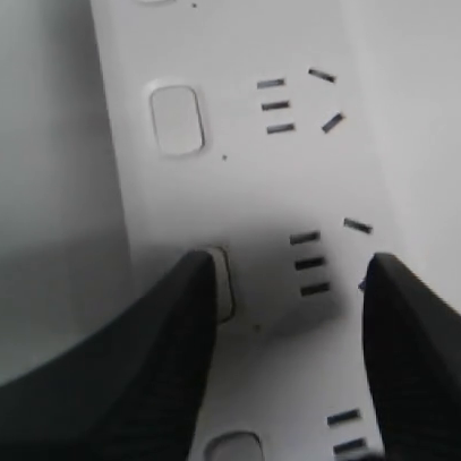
Prompt: What's the planar correction from the current tool axis to the power strip (m)? Answer in JSON. Use signs: + is left and down.
Response: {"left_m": 0.010, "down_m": -0.027}

Prompt: Would a 0.067 meters advance of the TCP along its approach vector fall short of the power strip? Answer in JSON.
Response: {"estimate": false}

